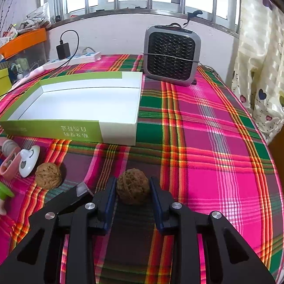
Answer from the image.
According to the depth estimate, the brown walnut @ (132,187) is 100 millimetres from the camera.
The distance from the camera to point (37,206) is 95 millimetres.
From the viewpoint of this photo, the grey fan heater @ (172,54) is 221 millimetres away.
